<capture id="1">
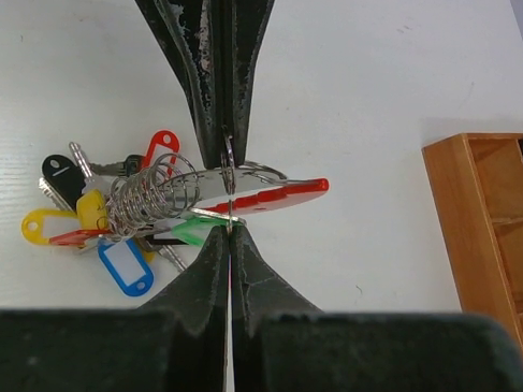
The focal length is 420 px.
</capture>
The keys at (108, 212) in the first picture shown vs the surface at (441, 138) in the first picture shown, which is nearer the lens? The keys at (108, 212) in the first picture shown.
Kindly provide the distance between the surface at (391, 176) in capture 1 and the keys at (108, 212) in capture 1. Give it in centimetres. 28.9 centimeters.
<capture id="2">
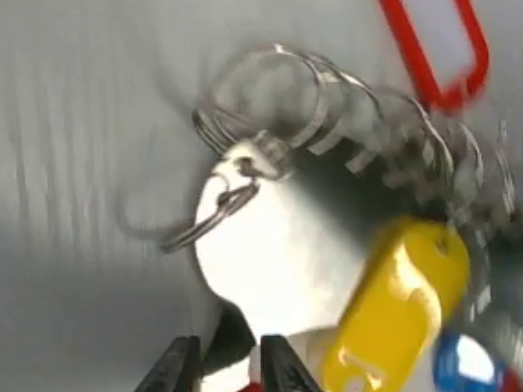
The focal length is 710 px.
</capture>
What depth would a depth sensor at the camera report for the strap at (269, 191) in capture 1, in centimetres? 17.7 centimeters.
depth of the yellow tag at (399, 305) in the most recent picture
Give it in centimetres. 16.1 centimeters.
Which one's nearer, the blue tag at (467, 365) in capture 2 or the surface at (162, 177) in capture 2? The surface at (162, 177) in capture 2.
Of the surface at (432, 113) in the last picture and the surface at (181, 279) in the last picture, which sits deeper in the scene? The surface at (432, 113) in the last picture.
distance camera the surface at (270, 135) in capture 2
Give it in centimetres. 15.1 centimeters.
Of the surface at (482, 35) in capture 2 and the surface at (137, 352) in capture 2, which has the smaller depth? The surface at (137, 352) in capture 2.
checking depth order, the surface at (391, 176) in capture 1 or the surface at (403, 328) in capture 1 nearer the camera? The surface at (403, 328) in capture 1.
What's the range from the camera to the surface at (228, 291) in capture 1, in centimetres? 9.3 centimeters.
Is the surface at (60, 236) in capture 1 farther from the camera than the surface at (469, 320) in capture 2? Yes.
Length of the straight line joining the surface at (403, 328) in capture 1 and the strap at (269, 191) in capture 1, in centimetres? 14.4 centimeters.
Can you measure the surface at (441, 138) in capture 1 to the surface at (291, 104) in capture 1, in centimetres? 19.4 centimeters.
